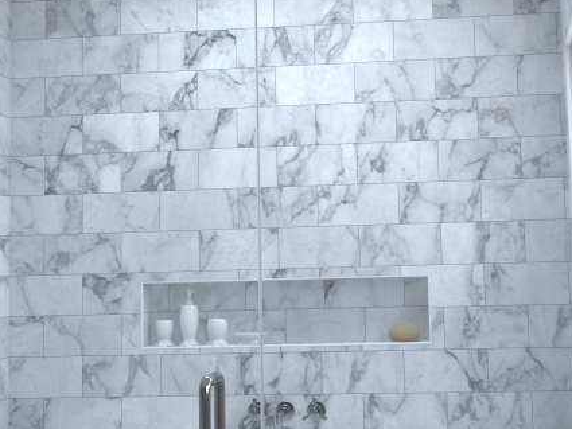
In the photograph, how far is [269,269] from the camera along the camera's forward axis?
653 centimetres

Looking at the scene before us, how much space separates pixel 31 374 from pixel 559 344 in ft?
9.19

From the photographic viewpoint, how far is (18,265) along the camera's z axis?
6.71 m

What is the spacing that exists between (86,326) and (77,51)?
178 centimetres

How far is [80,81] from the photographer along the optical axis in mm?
7192

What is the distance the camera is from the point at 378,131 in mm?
6939

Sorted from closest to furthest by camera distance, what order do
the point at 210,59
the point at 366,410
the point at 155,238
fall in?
the point at 366,410 < the point at 155,238 < the point at 210,59

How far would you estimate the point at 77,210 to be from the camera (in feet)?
22.3

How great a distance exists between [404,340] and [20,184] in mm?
2362

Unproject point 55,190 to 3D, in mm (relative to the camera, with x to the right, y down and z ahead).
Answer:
(-1300, -143, 6877)

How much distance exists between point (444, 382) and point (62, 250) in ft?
7.22

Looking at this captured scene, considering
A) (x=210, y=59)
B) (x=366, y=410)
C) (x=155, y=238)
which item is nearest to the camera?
(x=366, y=410)

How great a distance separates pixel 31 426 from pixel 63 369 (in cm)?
32

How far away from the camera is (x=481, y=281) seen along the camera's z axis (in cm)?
656

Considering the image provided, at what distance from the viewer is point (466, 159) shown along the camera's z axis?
6887 mm

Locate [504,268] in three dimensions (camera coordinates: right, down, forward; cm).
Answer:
(121, 30, 661)

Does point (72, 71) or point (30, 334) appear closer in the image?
point (30, 334)

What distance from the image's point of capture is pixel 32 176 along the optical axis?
6.95 m

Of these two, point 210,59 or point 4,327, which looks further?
point 210,59

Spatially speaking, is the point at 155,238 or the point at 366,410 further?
the point at 155,238

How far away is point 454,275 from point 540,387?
0.75 meters

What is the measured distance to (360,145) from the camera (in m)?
6.89

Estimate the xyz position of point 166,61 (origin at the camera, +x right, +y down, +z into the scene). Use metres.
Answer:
(-0.72, -0.92, 7.19)
